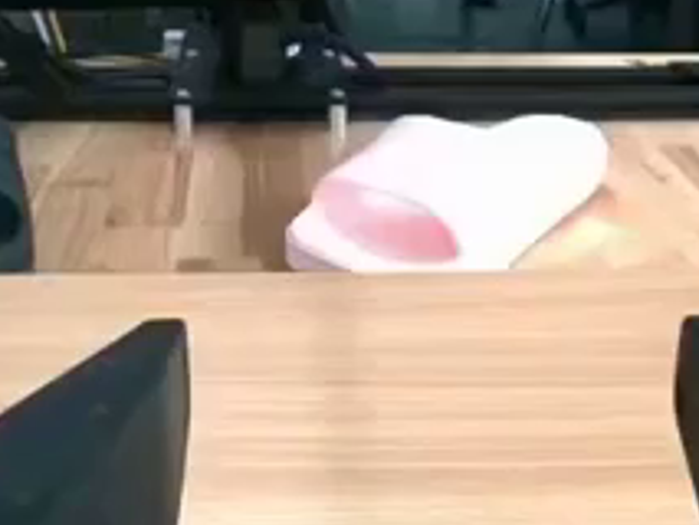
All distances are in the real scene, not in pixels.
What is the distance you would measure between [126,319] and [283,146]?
1.068 feet

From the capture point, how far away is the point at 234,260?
1.821ft

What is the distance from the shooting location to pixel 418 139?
57.0 centimetres

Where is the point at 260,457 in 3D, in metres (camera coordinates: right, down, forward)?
(-0.027, 0.059, 0.332)

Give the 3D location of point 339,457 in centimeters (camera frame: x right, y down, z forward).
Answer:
(-0.3, 5.9, 33.4)

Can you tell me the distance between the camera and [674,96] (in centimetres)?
79.1

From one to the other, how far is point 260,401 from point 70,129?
0.432m

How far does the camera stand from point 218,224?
1.959 ft

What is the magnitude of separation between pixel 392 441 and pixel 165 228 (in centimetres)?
28.2

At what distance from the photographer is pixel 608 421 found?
358 millimetres

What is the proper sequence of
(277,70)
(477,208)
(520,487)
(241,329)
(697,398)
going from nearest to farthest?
(697,398) < (520,487) < (241,329) < (477,208) < (277,70)

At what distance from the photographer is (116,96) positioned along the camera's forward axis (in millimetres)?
750

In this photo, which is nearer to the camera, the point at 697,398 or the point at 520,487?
the point at 697,398

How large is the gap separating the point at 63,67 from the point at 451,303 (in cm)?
43.9

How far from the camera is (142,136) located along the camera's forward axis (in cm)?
72.4

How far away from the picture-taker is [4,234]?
0.518 metres

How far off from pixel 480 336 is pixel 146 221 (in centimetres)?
25.9

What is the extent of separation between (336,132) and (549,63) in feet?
0.763

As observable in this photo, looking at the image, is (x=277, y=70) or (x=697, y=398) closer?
(x=697, y=398)

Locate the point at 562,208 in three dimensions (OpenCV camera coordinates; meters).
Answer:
(0.122, -0.032, 0.610)

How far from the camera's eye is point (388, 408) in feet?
1.180

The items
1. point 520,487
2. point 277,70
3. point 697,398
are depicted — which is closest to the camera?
point 697,398

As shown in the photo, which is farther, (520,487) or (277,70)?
(277,70)
